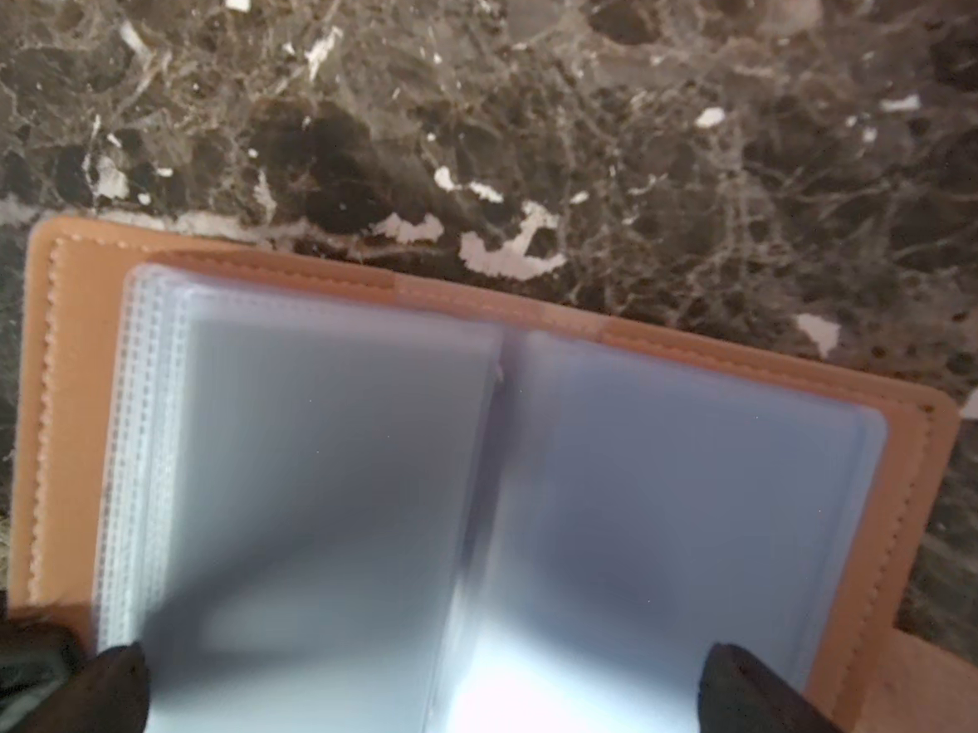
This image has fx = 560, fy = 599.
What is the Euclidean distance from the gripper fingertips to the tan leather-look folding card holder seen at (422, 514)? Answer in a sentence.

The Euclidean distance from the gripper fingertips to the tan leather-look folding card holder seen at (422, 514) is 24mm.

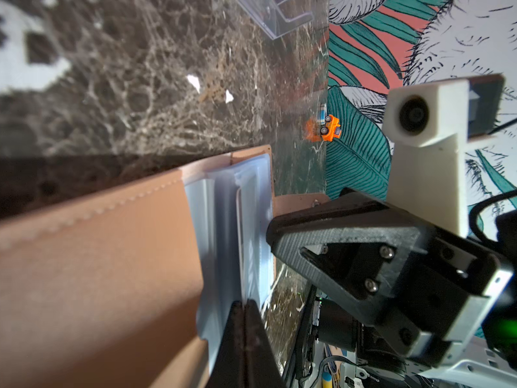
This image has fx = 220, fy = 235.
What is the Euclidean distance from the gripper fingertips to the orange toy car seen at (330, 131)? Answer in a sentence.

The Euclidean distance from the gripper fingertips to the orange toy car seen at (330, 131) is 397mm.

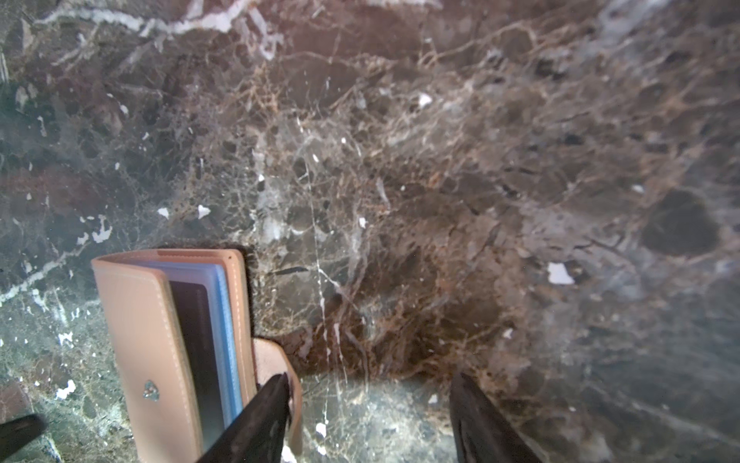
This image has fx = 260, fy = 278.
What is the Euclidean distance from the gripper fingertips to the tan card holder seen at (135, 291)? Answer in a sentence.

The Euclidean distance from the gripper fingertips to the tan card holder seen at (135, 291) is 101mm.

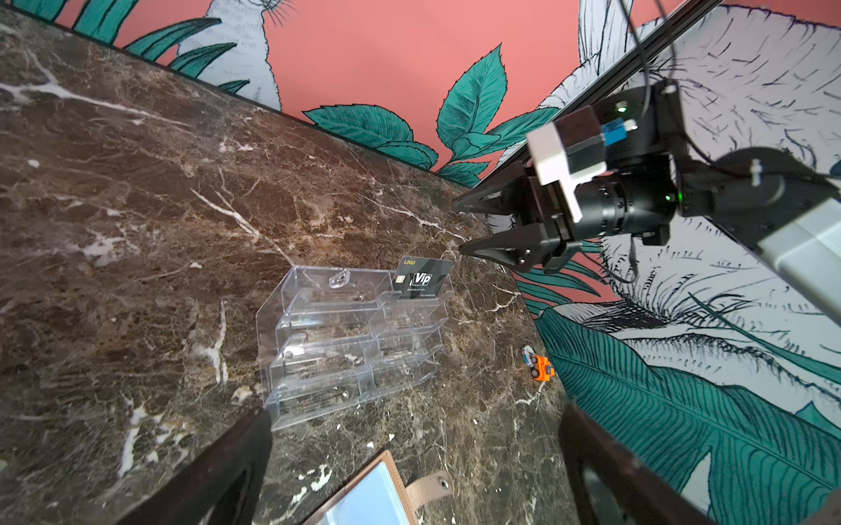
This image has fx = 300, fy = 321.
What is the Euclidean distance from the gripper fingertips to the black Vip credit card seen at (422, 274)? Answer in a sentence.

The Euclidean distance from the gripper fingertips to the black Vip credit card seen at (422, 274) is 247mm.

